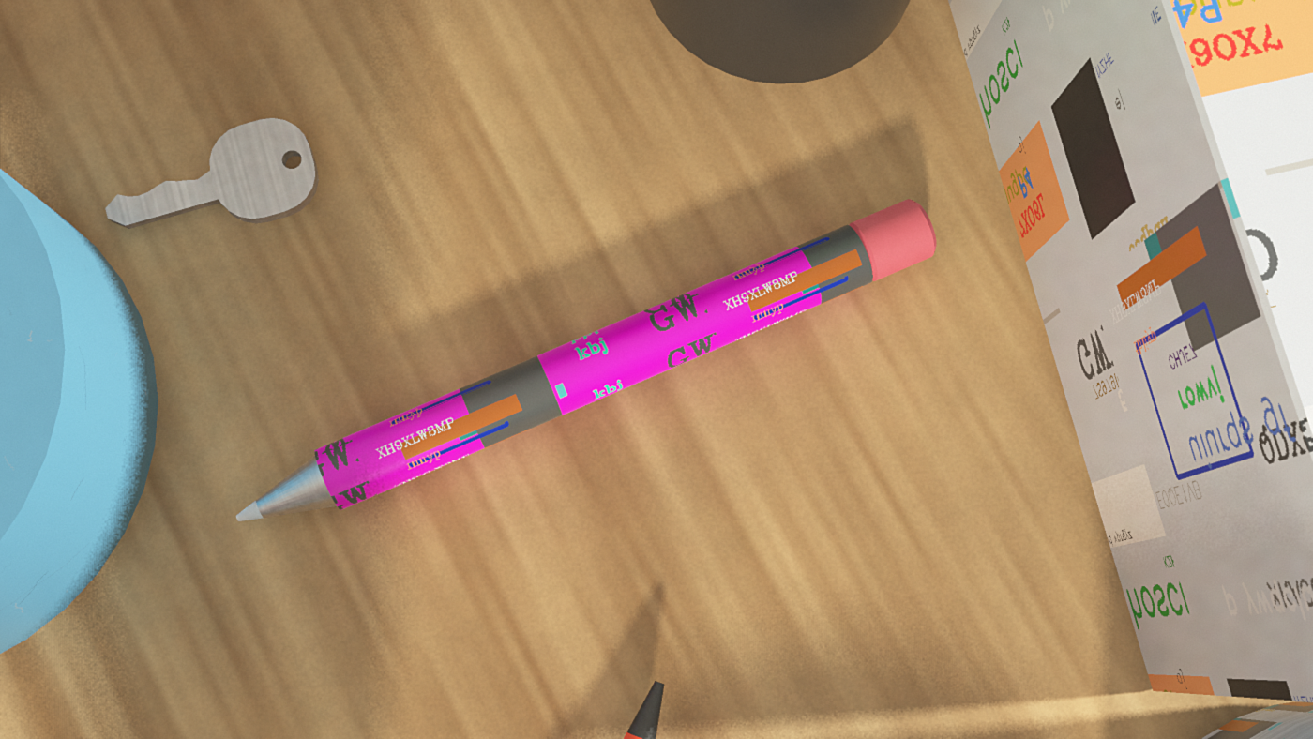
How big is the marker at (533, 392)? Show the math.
Actual size ~ 14.6 cm
Endpoints: (236, 518), (932, 224)
Size in the image = sqrt((932 - 236)**2 + (518 - 224)**2) = 756 px
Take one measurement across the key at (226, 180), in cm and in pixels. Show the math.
Actual size ~ 4.3 cm
Endpoints: (107, 215), (313, 156)
Size in the image = sqrt((313 - 107)**2 + (215 - 156)**2) = 214 px
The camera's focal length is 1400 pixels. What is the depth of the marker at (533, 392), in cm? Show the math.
Distance from the camera = focal length * actual size / size in the image = 1400 * 14.6 / 756 = 27.0 cm
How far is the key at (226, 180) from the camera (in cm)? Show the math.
Distance from the camera = focal length * actual size / size in the image = 1400 * 4.3 / 214 = 28.1 cm
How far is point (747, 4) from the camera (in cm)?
26.3
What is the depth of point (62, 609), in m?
0.269
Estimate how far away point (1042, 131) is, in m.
0.264
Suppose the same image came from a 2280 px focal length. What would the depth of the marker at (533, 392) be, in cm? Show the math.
Distance from the camera = focal length * actual size / size in the image = 2280 * 14.6 / 756 = 44.0 cm
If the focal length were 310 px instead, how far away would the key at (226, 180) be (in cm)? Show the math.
Distance from the camera = focal length * actual size / size in the image = 310 * 4.3 / 214 = 6.2 cm
